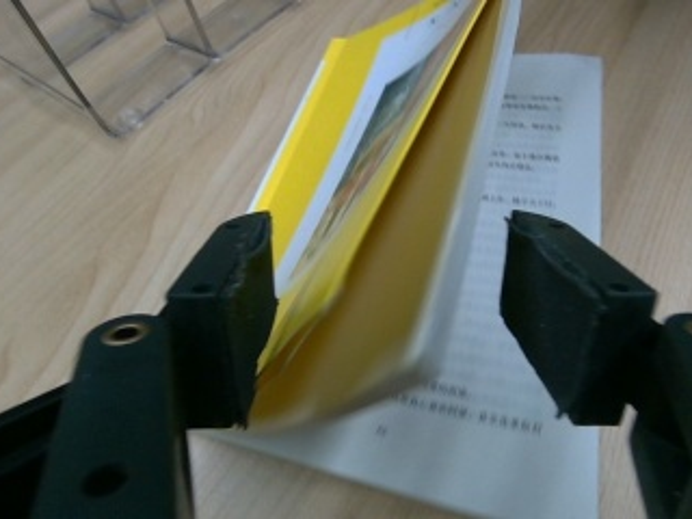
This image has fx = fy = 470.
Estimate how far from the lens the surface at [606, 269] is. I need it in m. Maybe 0.078 m.
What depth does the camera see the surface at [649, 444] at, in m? The surface at [649, 444] sits about 0.069 m away.
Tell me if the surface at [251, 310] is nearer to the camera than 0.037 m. no
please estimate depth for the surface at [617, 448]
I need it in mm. It's about 148 mm away.
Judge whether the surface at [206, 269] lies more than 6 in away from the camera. no
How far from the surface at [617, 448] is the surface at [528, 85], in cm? It's about 18.4 cm.
